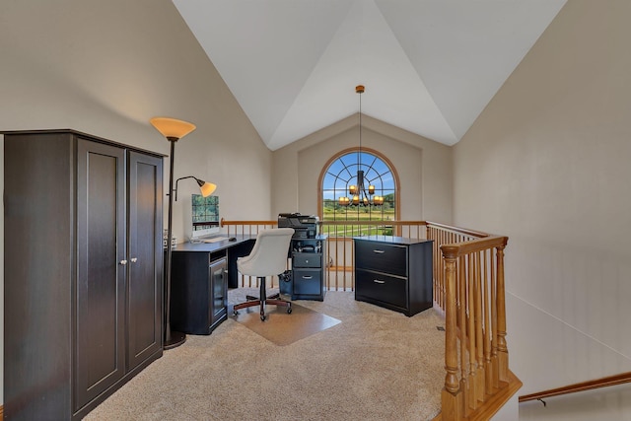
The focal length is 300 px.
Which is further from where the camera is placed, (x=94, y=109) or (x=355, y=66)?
(x=355, y=66)

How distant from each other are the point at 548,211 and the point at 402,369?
2.01 m

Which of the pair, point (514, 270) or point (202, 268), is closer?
point (202, 268)

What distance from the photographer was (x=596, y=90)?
2141 millimetres

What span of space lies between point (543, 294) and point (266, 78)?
13.8ft

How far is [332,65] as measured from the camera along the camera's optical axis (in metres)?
4.39

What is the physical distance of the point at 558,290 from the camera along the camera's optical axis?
2.58m

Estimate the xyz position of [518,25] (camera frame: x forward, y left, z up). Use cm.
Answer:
(280, -192, 176)

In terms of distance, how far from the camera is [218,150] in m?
4.18

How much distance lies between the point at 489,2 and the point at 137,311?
385 centimetres

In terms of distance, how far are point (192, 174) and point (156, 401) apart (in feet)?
8.03

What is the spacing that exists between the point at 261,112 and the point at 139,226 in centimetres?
354

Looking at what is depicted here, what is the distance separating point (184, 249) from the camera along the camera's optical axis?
2.67 meters

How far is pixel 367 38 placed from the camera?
153 inches

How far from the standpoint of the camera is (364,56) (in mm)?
4246

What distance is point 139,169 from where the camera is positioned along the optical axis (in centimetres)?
205

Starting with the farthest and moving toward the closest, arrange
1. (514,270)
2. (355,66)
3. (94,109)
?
(355,66) → (514,270) → (94,109)

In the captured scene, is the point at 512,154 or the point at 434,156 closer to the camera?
the point at 512,154

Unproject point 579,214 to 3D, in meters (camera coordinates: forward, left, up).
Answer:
(2.33, -2.08, -0.03)

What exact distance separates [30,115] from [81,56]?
63 centimetres

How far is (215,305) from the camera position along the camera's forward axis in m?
2.76

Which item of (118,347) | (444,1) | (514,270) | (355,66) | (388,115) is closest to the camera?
(118,347)

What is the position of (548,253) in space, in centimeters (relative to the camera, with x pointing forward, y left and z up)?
(271, -214, -40)
